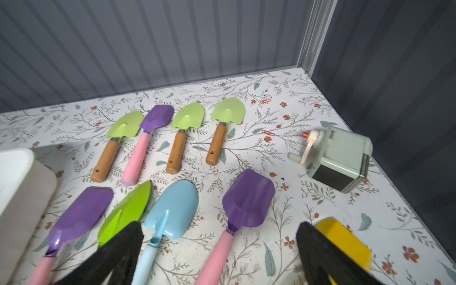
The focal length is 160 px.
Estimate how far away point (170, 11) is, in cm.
36.7
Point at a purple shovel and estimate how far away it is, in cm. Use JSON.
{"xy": [157, 119], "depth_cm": 36.1}
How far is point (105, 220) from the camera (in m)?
0.26
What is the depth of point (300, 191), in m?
0.26
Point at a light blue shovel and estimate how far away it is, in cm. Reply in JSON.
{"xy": [168, 219], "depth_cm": 23.9}
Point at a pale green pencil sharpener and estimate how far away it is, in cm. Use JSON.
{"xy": [338, 166], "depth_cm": 22.4}
